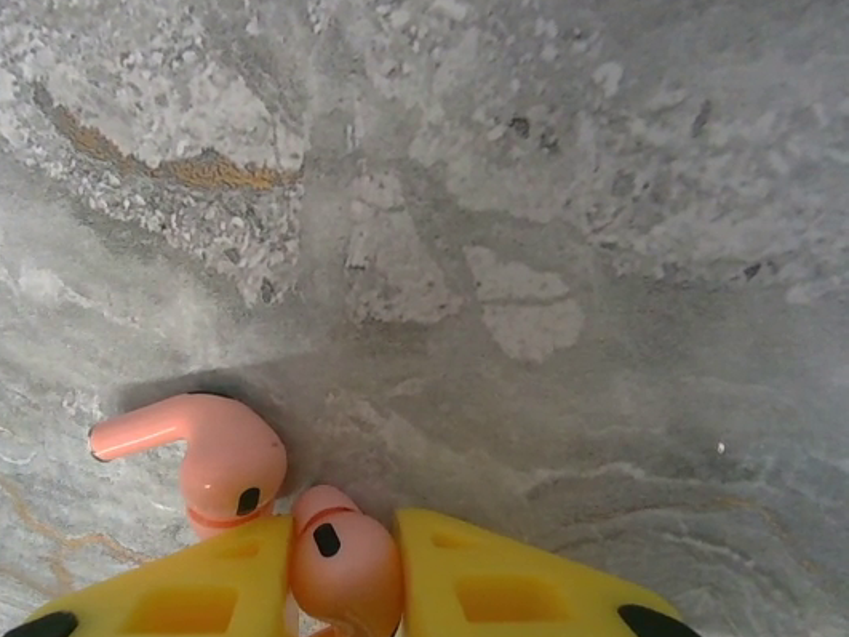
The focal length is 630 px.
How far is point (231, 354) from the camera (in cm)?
9.2
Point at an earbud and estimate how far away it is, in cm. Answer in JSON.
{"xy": [235, 458], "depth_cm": 8.3}
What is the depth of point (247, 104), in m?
0.078
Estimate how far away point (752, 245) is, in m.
0.068
